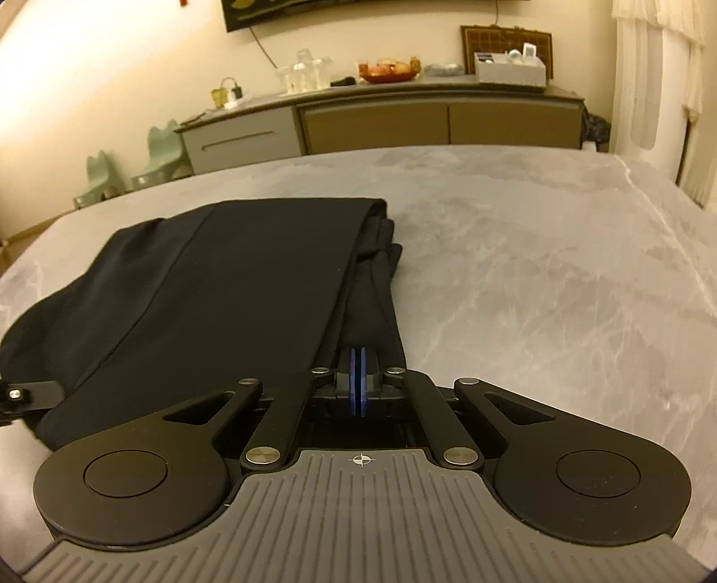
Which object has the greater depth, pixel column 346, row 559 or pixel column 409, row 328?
pixel column 409, row 328
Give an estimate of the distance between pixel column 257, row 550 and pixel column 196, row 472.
2.0 cm
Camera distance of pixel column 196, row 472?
5.0 cm
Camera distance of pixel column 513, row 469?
5.3 cm
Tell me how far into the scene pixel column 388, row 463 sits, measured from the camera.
5.6 cm
